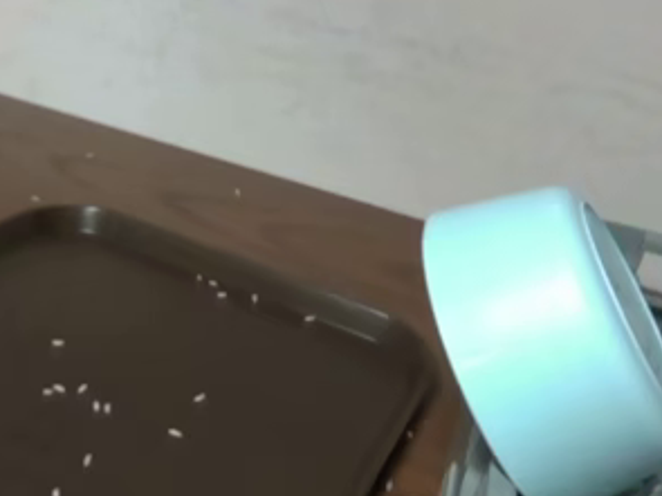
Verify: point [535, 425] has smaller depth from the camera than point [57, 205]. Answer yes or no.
yes

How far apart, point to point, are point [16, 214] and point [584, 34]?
Close to 42.4 centimeters.

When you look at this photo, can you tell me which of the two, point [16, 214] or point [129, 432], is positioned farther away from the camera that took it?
It would be point [16, 214].

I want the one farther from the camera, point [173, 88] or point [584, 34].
I think point [173, 88].

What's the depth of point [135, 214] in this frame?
It's roughly 55.6 centimeters from the lens.

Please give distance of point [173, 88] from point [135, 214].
Roughly 17.3 centimeters in a straight line.

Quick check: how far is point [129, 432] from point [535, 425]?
Estimated: 21.3 centimeters.

